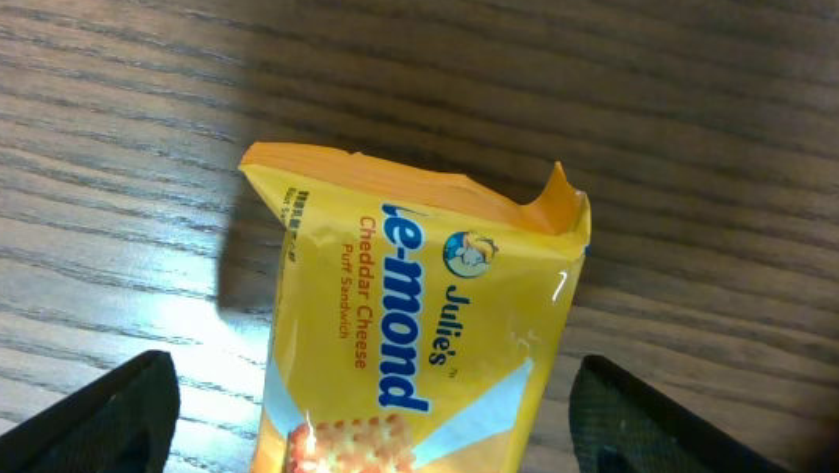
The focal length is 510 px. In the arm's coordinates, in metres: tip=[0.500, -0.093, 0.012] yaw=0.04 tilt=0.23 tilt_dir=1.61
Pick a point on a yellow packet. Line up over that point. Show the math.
Yellow packet: at (431, 270)
Going straight down, the gripper lands at: (365, 381)
Error right in the picture ≈ 0.010 m
Error up in the picture ≈ 0.026 m
Picture right, in the arm's axes = (cos(yaw), sin(yaw)) = (cos(0.04), sin(0.04)) = (0.999, 0.040)
Picture up, in the arm's axes = (-sin(yaw), cos(yaw)) = (-0.040, 0.999)
Move = error right × picture right + error up × picture up = 0.010 × (0.999, 0.040) + 0.026 × (-0.040, 0.999) = (0.009, 0.026) m
Target = tip + move = (0.500, -0.093) + (0.009, 0.026) = (0.509, -0.067) m
Length of the move = √(0.009² + 0.026²) = 0.028 m
Lined up before the move (within 0.02 m)? 0.028 ≥ 0.02, so no
